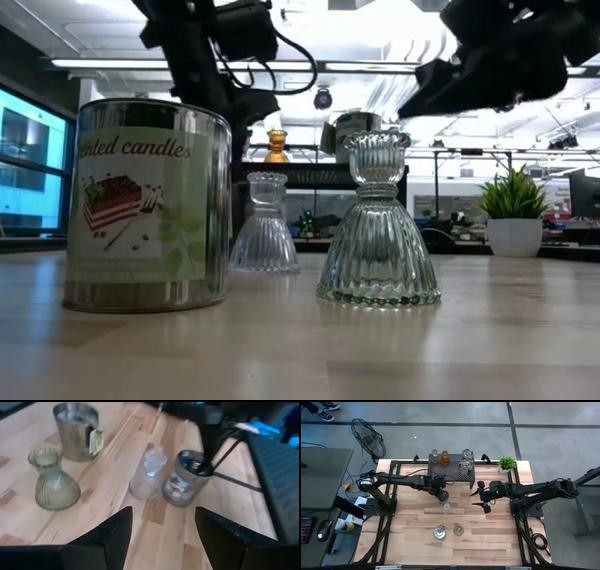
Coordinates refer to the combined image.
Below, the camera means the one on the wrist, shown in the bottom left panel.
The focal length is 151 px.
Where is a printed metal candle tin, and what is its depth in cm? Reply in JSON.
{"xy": [186, 478], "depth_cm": 26.6}
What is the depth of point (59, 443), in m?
0.339
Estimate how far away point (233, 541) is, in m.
0.065
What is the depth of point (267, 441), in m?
0.312
